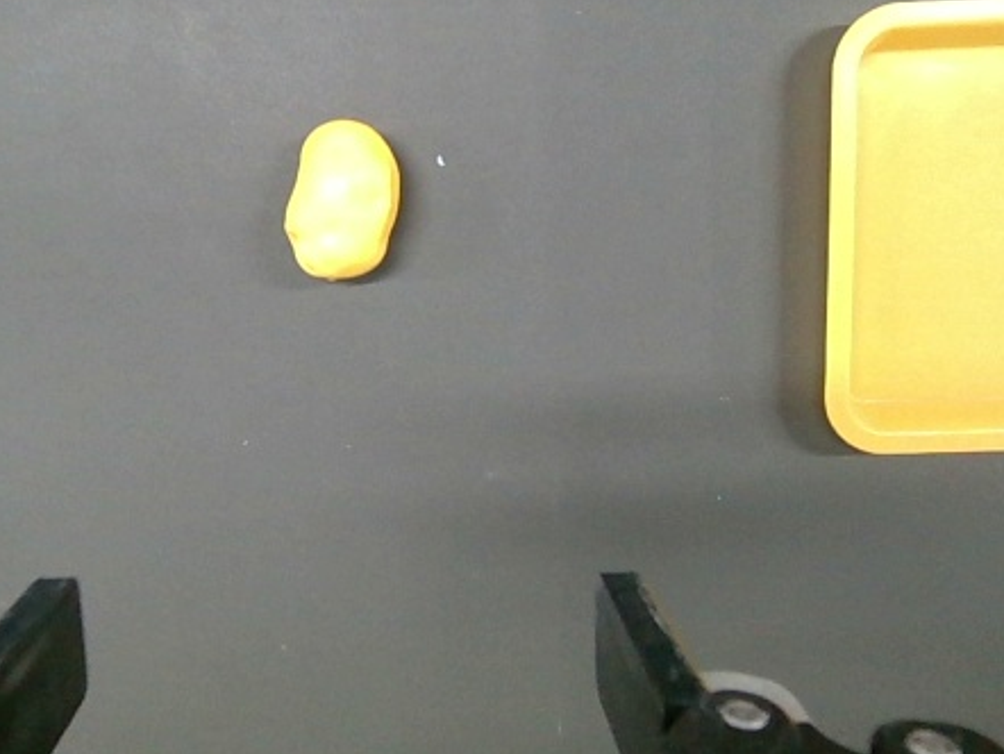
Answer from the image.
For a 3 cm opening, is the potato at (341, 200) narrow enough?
No.
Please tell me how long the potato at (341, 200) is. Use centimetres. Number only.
9.4
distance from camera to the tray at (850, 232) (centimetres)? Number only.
50.8
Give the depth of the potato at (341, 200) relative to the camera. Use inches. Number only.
19.9
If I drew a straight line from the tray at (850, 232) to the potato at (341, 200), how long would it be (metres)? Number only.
0.296
